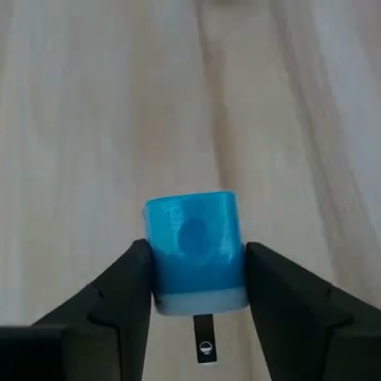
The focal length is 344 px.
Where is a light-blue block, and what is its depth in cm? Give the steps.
Pixel: (193, 249)
Edges: (187, 194), (205, 314)
Apparent size = √((205 − 187)² + (314 − 194)²) = 121 px
True size ≈ 3.1 cm
Distance = focal length × true size / apparent size = 344 × 3.1 / 121 = 8.8 cm
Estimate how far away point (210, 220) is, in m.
0.090
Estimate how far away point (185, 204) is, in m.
0.091
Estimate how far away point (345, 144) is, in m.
0.175
